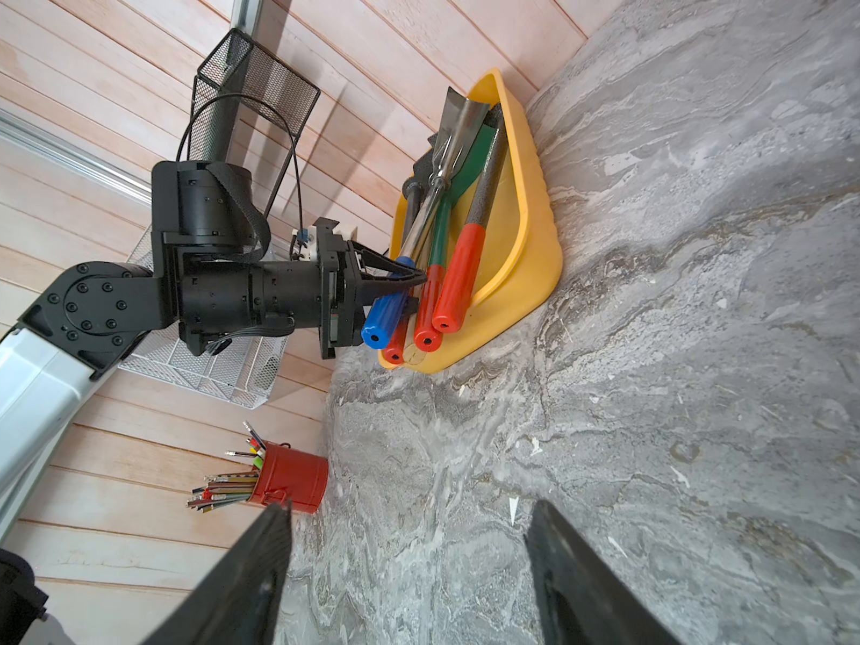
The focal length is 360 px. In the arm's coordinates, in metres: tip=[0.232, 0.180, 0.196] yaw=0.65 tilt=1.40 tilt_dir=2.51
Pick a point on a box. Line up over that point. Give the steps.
Box: at (536, 224)
Where the gripper would land: (761, 602)
Offset right in the picture ≈ 0.000 m
Offset up in the picture ≈ 0.241 m
Picture right, in the arm's axes = (cos(yaw), sin(yaw)) = (cos(0.65), sin(0.65)) = (0.796, 0.605)
Picture up, in the arm's axes = (-sin(yaw), cos(yaw)) = (-0.605, 0.796)
Move = offset right * picture right + offset up * picture up = 0.000 * (0.796, 0.605) + 0.241 * (-0.605, 0.796) = (-0.146, 0.192) m
Goal = tip + move = (0.232, 0.180) + (-0.146, 0.192) = (0.086, 0.372) m
Length of the move = sqrt((-0.146)^2 + 0.192^2) = 0.241 m
Lined up to begin with (within 0.02 m)? 0.241 >= 0.02, so no
